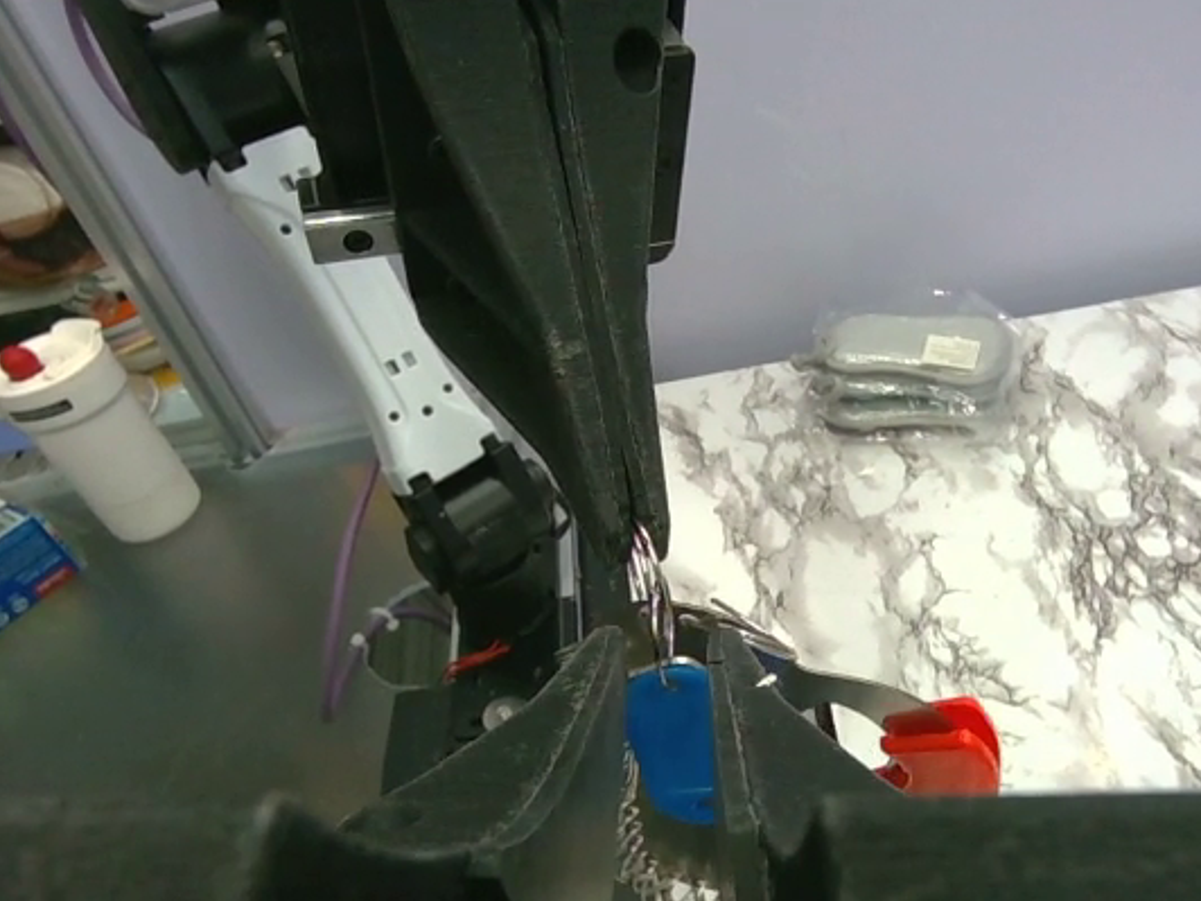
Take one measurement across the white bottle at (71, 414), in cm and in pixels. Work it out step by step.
Physical size: about 17.3 cm
Opposite edges: (27, 341), (148, 540)
Apparent size = sqrt((148 - 27)^2 + (540 - 341)^2) = 233 px
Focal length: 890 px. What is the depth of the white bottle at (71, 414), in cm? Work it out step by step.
Distance from the camera = focal length * physical size / apparent size = 890 * 17.3 / 233 = 66.1 cm
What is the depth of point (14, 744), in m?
0.602
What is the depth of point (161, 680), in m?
0.626
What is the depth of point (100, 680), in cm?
63.3
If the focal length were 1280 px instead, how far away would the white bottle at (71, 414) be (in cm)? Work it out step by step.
Distance from the camera = focal length * physical size / apparent size = 1280 * 17.3 / 233 = 95.0 cm
